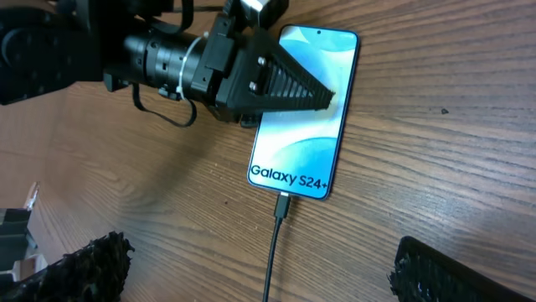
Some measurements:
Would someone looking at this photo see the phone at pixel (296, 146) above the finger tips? yes
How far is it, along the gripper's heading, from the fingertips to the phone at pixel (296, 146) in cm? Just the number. 16.7
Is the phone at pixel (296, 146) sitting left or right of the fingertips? right
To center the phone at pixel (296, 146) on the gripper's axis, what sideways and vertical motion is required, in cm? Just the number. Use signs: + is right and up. [2.9, -3.4]
